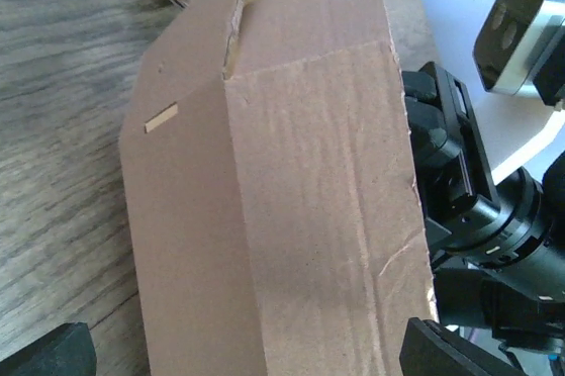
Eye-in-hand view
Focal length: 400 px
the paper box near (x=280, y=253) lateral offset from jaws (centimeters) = right 1.0
